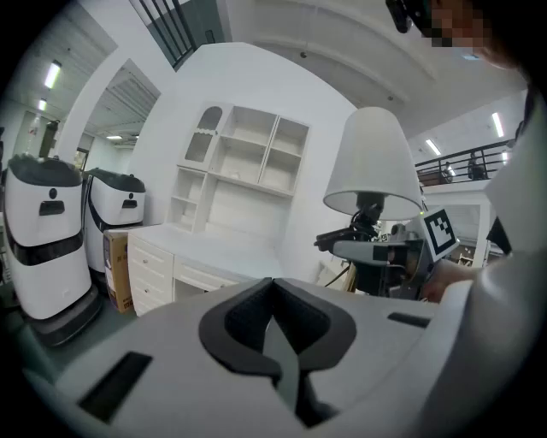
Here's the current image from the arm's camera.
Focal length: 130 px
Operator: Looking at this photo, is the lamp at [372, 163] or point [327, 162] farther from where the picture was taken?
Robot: point [327, 162]
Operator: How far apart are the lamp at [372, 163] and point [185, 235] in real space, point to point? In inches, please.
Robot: 42.1 in
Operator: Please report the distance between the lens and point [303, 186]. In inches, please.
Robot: 48.0 in
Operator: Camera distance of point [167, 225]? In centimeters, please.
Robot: 89.0 cm
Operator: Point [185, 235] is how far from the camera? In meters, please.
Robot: 0.845 m
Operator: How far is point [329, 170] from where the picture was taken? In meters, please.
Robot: 1.236 m
